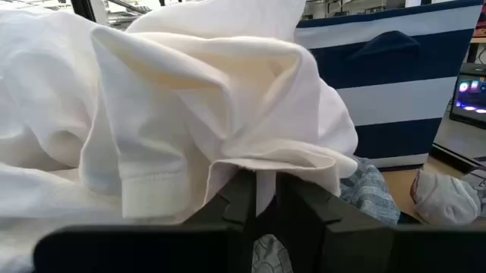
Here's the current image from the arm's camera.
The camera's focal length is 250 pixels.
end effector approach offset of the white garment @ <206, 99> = 0.7 cm
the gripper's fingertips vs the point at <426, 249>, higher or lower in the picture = Higher
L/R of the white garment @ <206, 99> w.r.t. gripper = Left
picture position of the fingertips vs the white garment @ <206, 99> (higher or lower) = Lower
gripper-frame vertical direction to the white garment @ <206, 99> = Up
